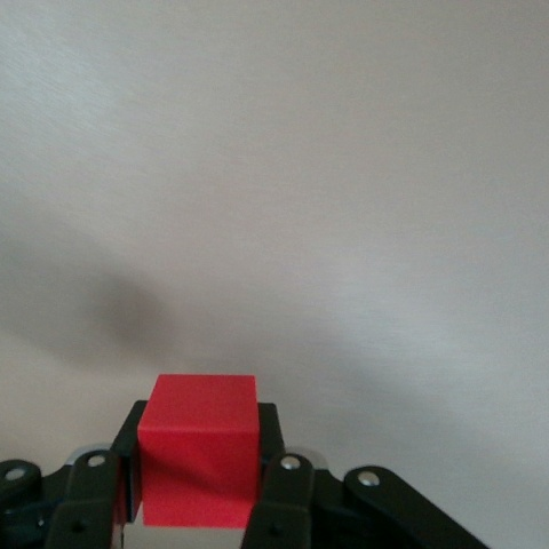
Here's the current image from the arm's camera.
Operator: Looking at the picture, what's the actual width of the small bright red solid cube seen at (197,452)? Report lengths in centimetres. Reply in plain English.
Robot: To grasp the small bright red solid cube seen at (197,452), the gripper must open about 3.4 cm.
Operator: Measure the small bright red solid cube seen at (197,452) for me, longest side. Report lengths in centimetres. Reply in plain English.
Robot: End to end, the small bright red solid cube seen at (197,452) spans about 4.8 cm.
